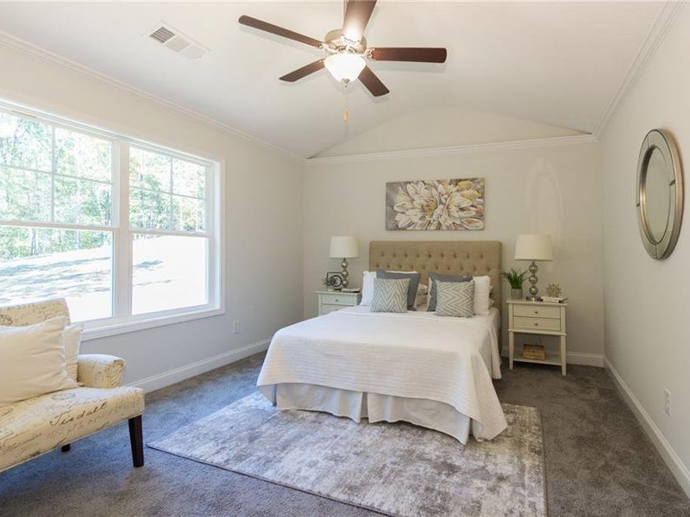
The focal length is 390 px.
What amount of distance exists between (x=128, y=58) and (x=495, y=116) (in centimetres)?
384

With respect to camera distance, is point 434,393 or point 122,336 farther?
point 122,336

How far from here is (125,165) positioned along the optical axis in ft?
11.1

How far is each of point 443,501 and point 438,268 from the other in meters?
3.13

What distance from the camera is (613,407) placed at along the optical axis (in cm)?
306

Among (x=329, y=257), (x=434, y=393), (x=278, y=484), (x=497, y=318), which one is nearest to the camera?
(x=278, y=484)

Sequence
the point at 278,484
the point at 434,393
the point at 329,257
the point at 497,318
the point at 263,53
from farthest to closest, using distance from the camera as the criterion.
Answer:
the point at 329,257 → the point at 497,318 → the point at 263,53 → the point at 434,393 → the point at 278,484

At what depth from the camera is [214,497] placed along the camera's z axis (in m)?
1.98

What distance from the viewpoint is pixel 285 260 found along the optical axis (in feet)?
17.5

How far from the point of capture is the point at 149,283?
12.0ft

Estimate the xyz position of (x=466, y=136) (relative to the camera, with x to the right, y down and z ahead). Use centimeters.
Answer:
(149, -150, 483)

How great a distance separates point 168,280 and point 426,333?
8.26ft

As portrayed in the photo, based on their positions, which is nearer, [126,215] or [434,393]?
[434,393]

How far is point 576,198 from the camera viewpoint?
433 centimetres

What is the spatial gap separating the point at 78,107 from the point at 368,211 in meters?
3.34

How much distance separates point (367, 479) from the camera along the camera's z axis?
211cm

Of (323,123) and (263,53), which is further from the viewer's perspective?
(323,123)

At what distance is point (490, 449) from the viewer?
7.91 feet

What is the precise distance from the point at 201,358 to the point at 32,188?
6.88 ft

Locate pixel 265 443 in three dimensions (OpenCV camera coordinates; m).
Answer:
(-0.51, 1.18, 2.53)

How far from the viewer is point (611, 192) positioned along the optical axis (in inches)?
147

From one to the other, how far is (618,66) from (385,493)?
3188mm

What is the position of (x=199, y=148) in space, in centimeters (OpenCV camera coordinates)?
(-146, -111, 399)
